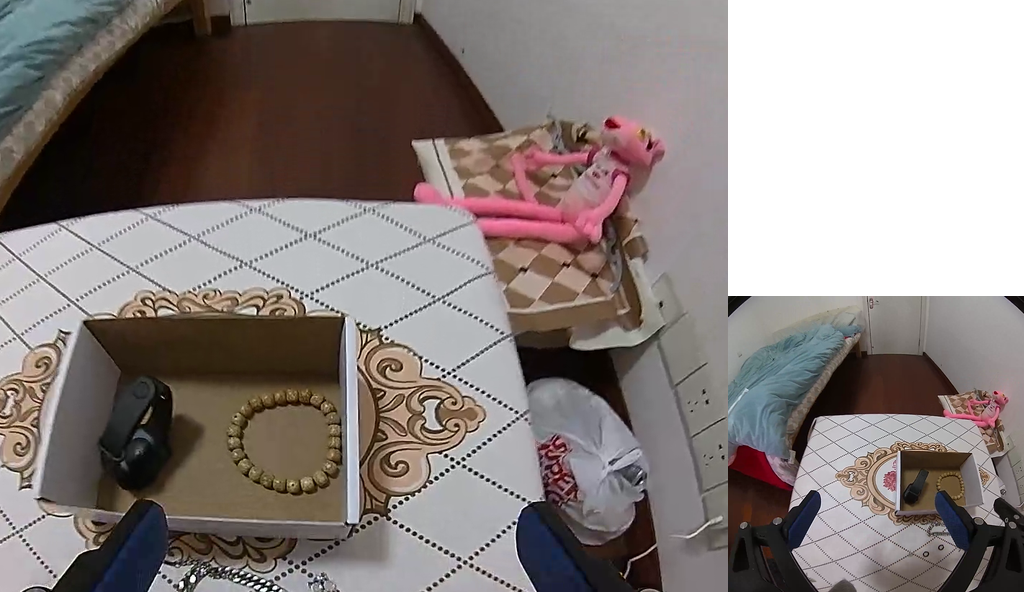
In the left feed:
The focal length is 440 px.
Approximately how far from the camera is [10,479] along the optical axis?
240 mm

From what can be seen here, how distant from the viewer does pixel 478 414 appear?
0.306 metres

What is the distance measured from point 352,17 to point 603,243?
1.993 meters

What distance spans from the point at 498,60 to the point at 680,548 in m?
1.371

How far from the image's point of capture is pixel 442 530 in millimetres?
254

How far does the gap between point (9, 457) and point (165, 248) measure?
0.759ft

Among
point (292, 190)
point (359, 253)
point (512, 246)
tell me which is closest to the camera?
point (359, 253)

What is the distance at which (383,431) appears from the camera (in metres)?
0.294

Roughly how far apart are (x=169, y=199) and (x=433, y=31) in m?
1.538

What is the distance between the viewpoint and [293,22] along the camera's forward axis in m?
2.054

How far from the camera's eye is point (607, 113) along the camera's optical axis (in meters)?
0.761

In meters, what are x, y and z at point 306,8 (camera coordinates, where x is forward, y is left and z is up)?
(2.001, 0.269, 1.557)

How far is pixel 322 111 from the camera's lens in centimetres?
140.9

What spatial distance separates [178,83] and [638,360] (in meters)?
1.792

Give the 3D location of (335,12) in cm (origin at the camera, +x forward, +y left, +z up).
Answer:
(204.4, 12.3, 154.6)

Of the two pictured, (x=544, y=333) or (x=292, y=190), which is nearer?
(x=544, y=333)

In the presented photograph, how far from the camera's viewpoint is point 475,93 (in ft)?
4.827

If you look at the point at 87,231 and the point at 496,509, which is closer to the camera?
the point at 496,509

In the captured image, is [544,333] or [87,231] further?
[544,333]

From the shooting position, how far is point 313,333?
10.76 inches

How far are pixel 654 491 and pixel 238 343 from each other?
0.741 meters

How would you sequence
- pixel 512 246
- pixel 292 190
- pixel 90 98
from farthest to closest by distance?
1. pixel 90 98
2. pixel 292 190
3. pixel 512 246

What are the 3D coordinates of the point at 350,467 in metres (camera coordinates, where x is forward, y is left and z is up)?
(0.207, 0.006, -0.083)
